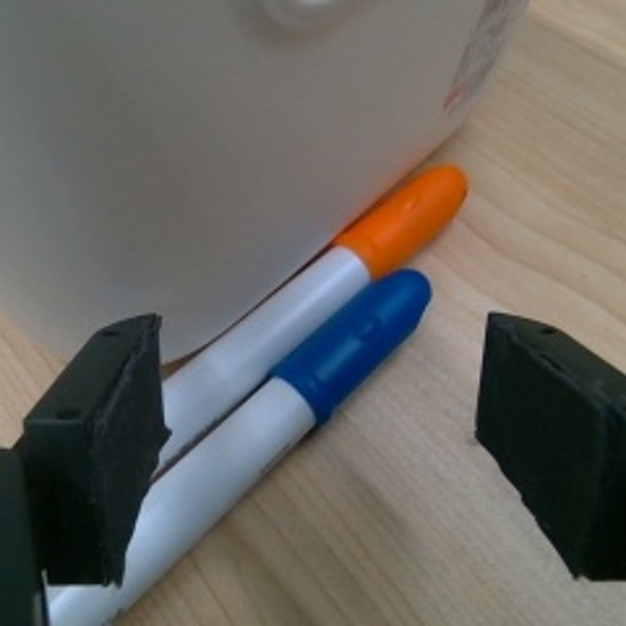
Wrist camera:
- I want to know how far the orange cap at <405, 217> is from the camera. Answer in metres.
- 0.150 m.
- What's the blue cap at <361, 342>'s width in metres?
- 0.015 m.
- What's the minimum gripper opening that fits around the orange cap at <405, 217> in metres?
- 0.016 m.
